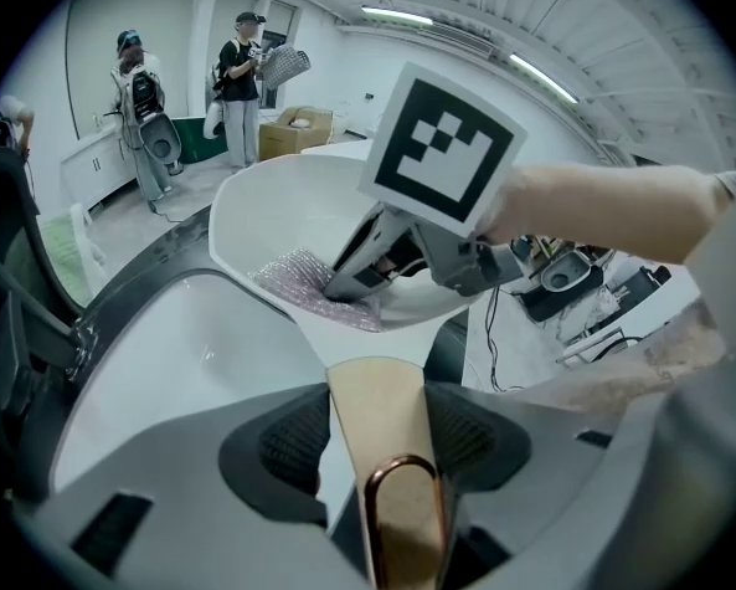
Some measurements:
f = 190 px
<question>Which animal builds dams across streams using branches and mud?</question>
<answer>Beavers build dams across streams using branches and mud.</answer>
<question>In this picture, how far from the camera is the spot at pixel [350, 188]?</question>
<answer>Somewhere near 0.292 m.</answer>
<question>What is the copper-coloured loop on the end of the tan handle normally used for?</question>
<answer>It is normally used for hanging the pan on a hook when it's not in use.</answer>
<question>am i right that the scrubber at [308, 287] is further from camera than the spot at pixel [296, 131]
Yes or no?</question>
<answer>No.</answer>
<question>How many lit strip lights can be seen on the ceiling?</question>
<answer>Two lit strip lights can be seen on the ceiling.</answer>
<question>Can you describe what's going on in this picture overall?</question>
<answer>A gripper in the foreground holds a white pan by its tan handle, while someone's arm reaches in with another gripper that is pressing a shiny, crinkly cloth-like item into the pan. Behind them is a bright room with white walls, where people wearing backpacks stand near cabinets and a cardboard box.</answer>
